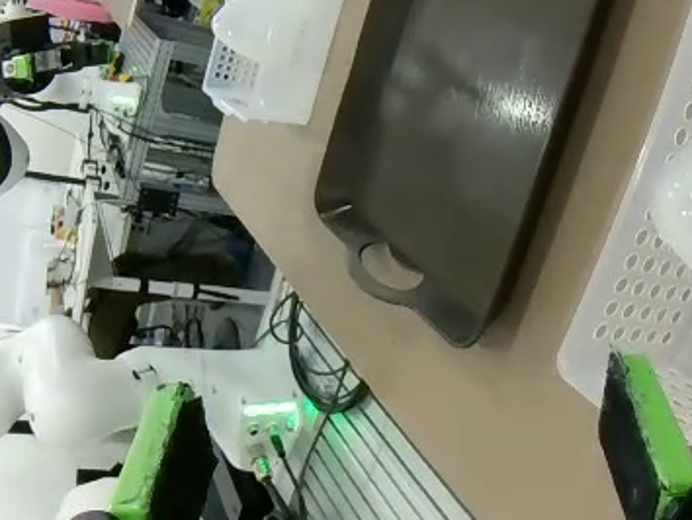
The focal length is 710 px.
Input: For this image, determine the depth of point 491,444. Answer in cm.
Output: 47.4 centimeters.
Input: Verify: point 298,390 has smaller depth from the camera than point 112,96. Answer yes or no.
Output: Yes.
Input: Tell me the distance from the camera to point 268,362. Answer in cm.
Output: 106.2 centimeters.
Input: Depth check: which is nearer the camera, point 45,206 or point 122,126?
Output: Point 122,126.
